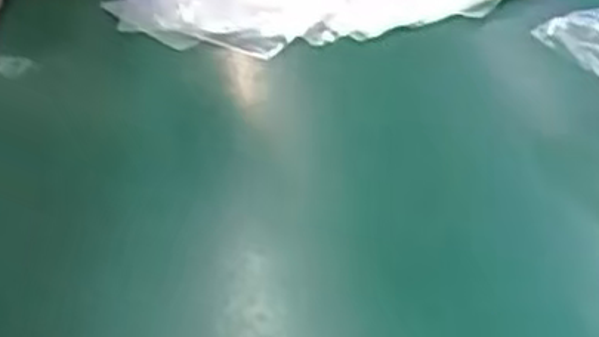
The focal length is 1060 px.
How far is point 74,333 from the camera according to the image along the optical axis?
21.41 inches

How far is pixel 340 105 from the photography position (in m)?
0.843

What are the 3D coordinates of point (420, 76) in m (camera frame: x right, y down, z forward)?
(0.095, -0.072, 0.826)

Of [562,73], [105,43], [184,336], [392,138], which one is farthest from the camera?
[105,43]

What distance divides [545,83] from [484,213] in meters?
0.107

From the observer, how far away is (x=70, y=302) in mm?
571

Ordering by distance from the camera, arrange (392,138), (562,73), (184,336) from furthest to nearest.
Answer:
(392,138) > (562,73) > (184,336)

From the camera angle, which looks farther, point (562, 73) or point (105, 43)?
point (105, 43)

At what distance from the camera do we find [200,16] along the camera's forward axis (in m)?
0.949

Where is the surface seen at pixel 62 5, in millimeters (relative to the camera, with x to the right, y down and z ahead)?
(-206, -143, 944)

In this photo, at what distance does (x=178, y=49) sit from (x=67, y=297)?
0.340m

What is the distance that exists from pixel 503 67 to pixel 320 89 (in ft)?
0.487

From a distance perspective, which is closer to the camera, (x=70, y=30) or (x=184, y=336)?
(x=184, y=336)

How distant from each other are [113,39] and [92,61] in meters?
0.028

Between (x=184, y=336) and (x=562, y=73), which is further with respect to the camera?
(x=562, y=73)

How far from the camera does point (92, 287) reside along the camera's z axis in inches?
23.20

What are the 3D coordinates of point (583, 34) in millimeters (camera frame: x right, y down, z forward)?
(195, -92, 720)

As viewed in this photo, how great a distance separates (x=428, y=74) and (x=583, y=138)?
15.2 centimetres

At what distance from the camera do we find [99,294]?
1.909 feet

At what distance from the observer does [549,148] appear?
0.730 m

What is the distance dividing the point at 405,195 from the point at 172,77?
225 mm

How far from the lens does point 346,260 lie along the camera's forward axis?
779 mm

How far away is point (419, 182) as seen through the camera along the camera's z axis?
0.794 metres
